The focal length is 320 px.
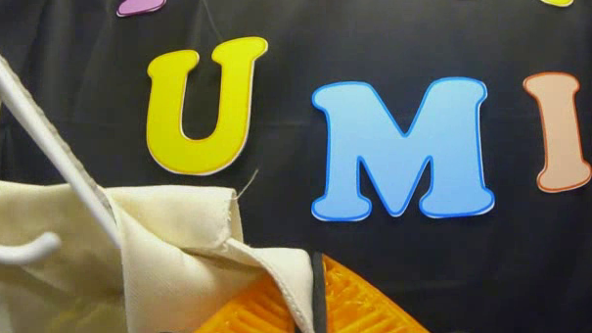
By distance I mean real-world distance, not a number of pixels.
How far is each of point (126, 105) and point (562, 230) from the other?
3.315ft

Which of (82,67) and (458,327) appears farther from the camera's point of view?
(82,67)

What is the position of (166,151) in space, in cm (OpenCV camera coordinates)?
(-26.2, -2.8, 59.7)

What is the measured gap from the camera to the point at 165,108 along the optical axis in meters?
0.61

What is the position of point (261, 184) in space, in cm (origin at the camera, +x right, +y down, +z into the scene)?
(-6.2, 3.8, 56.8)

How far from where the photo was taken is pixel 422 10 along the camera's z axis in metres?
0.55

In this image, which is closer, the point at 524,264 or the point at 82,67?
the point at 524,264

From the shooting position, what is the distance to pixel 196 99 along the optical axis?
1.986 feet

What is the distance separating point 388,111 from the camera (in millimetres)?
546

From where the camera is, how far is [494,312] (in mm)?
488

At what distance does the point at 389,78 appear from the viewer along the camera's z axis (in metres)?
0.55

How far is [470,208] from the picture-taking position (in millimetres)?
513

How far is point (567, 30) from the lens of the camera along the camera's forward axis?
1.584ft

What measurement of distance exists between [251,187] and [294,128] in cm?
14.5

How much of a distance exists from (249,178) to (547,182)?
23.58 inches

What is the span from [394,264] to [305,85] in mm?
414

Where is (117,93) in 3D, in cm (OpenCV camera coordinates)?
(-42.4, -17.8, 63.4)

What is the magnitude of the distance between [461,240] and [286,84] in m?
0.47

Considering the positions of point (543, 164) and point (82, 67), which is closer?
point (543, 164)

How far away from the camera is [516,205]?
498 millimetres

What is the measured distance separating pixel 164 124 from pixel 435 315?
69.5cm
